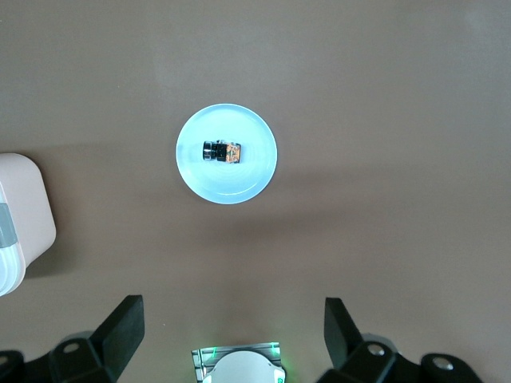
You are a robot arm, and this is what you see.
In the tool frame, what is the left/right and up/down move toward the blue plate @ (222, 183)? 2.0 inches to the left and 1.1 inches up, roughly.
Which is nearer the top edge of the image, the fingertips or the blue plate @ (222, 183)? The blue plate @ (222, 183) is nearer the top of the image than the fingertips.
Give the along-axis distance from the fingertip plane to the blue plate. 17.1 inches or so.
